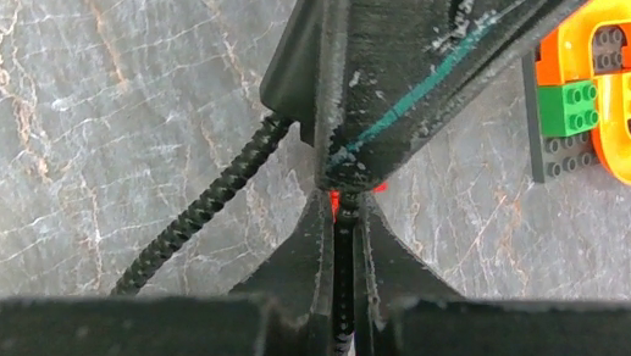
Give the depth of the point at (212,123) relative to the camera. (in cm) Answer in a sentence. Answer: That's 24 centimeters.
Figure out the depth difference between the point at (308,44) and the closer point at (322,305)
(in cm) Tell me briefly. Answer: About 3 centimeters further away.
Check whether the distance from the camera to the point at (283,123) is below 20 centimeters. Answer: Yes
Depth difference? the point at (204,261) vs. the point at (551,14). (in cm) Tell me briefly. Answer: 16 centimeters.
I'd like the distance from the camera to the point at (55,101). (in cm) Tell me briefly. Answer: Close to 21 centimeters.
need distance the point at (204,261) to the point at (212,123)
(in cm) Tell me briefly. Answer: Around 6 centimeters.
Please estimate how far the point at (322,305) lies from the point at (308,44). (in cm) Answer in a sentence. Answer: I get 6 centimeters.
